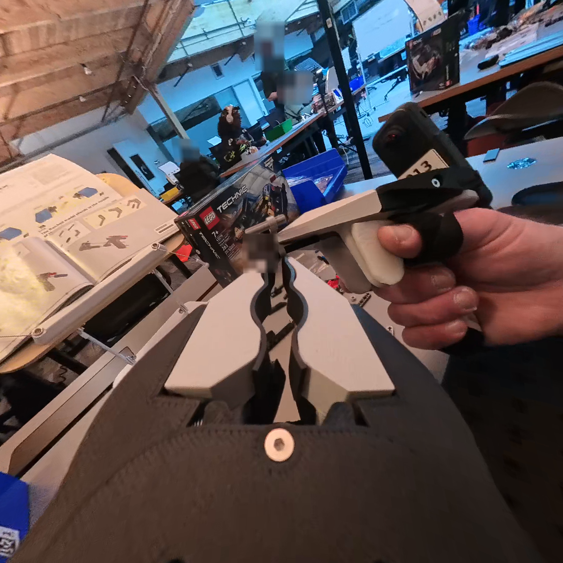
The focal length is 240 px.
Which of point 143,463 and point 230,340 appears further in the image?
point 230,340

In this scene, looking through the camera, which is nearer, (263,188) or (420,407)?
(420,407)

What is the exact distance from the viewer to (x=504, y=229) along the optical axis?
0.141 m

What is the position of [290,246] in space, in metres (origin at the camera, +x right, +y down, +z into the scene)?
(0.006, -0.023, 0.154)

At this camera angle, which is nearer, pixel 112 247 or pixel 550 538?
pixel 550 538

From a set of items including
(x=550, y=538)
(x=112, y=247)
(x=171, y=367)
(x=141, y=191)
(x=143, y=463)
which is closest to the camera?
(x=143, y=463)

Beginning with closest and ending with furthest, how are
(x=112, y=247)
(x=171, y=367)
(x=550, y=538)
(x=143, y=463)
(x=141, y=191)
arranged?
1. (x=143, y=463)
2. (x=171, y=367)
3. (x=550, y=538)
4. (x=112, y=247)
5. (x=141, y=191)

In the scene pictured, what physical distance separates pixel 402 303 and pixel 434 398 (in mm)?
123

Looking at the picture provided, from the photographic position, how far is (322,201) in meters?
0.572

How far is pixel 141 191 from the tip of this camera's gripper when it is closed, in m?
0.447

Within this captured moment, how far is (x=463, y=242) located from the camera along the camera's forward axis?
143 mm

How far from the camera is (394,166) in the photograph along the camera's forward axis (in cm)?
22.0

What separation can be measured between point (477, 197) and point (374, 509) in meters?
0.201

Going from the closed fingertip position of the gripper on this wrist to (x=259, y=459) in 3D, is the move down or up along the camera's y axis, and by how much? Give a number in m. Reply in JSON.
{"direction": "down", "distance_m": 0.051}

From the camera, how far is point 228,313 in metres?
0.090

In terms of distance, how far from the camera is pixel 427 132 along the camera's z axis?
19.1 centimetres

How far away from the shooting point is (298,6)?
492.8 cm

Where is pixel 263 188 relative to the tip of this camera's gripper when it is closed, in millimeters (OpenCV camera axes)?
(-37, -179, 344)

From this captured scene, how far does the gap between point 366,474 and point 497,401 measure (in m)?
0.202

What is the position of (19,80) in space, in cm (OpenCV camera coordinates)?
(-413.6, -316.8, 372.8)

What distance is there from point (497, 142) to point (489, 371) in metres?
0.827

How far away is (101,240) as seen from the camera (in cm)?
38.9

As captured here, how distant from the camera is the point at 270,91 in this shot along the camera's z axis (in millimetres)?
3753

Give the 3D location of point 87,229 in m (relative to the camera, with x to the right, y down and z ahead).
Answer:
(-0.323, -0.087, 0.394)

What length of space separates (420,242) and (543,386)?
0.150 meters

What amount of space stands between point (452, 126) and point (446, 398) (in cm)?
176.8

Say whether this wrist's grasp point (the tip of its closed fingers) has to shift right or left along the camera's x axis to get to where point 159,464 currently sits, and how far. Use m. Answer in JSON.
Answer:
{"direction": "left", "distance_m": 0.024}
